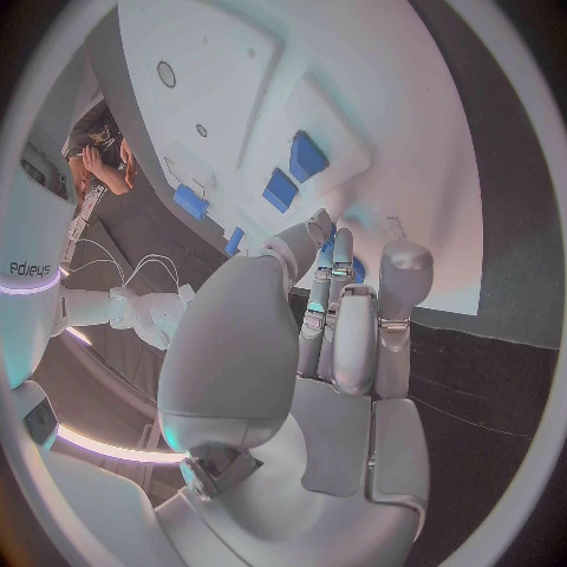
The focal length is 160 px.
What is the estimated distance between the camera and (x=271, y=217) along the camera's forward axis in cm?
18.3

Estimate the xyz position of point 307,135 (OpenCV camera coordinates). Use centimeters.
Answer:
(1.2, -6.7, 7.5)

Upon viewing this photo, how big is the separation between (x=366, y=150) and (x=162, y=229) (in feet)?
4.263

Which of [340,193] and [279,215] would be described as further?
[279,215]

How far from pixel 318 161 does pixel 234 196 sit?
0.474 feet

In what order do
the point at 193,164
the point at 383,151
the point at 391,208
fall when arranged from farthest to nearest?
the point at 193,164, the point at 391,208, the point at 383,151

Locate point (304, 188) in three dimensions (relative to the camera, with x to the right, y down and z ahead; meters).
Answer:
(0.013, -0.057, 0.111)

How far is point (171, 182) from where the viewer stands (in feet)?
0.886

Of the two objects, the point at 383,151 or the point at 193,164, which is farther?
the point at 193,164

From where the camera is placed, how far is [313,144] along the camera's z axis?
7.8 centimetres

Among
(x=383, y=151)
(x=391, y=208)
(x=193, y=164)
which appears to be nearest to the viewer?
(x=383, y=151)

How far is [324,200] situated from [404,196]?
0.203 ft

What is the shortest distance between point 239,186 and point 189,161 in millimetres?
72

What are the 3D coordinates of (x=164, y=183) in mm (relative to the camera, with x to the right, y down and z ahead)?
(-320, -214, 323)

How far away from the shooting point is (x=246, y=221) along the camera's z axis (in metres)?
0.216

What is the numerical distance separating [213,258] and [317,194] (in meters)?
1.165

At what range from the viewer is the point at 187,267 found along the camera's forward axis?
3.429ft

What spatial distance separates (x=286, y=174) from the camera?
0.355ft

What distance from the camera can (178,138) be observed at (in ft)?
0.434

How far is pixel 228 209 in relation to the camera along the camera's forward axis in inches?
9.20

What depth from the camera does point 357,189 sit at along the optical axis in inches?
3.73

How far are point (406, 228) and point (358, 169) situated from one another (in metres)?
0.052

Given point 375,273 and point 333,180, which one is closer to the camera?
point 333,180
